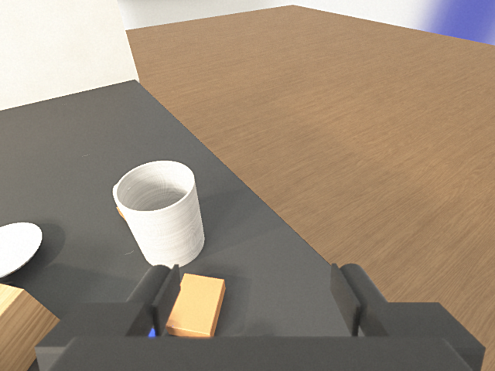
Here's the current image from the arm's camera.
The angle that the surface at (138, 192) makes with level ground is 89 degrees.
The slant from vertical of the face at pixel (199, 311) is 90 degrees.
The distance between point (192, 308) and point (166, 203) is 15.3 centimeters.
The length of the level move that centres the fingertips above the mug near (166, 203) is 19.5 centimeters.
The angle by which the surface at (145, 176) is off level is 90 degrees.
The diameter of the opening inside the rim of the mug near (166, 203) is 8.3 centimeters.
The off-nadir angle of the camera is 48 degrees.
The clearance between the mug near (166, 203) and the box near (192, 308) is 2.5 centimeters.
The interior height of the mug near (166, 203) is 10.5 centimeters.
